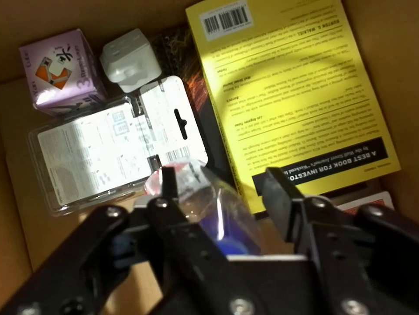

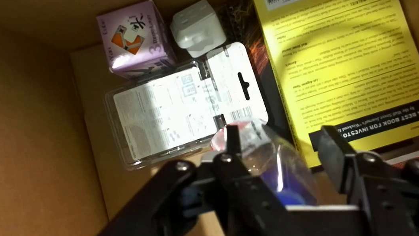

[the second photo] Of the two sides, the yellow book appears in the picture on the right.
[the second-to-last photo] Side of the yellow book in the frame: right.
